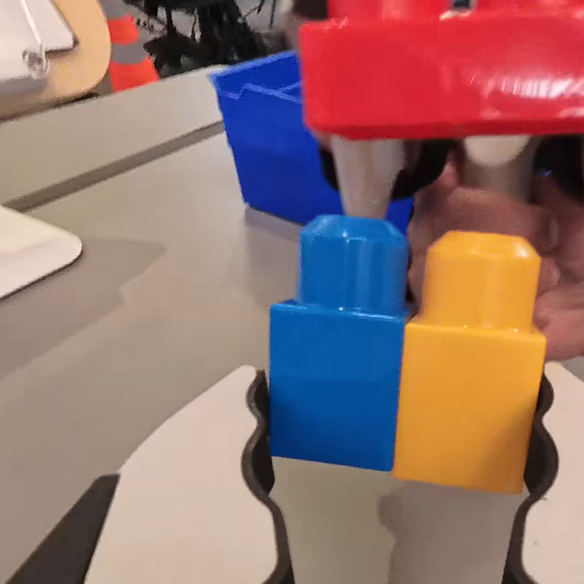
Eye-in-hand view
### What depth does the camera see pixel 129,219 at in inches? Number only.
19.3

### Pixel 356,209 and pixel 129,219: distance in inches? Number only.
14.1

### Depth reading at pixel 420,464 in inches? Number only.
4.4

### Distance, pixel 420,464 to pixel 428,39 in inches? Number only.
3.5

### For this image, determine the depth of pixel 177,362. Measure in inches. Number only.
13.3

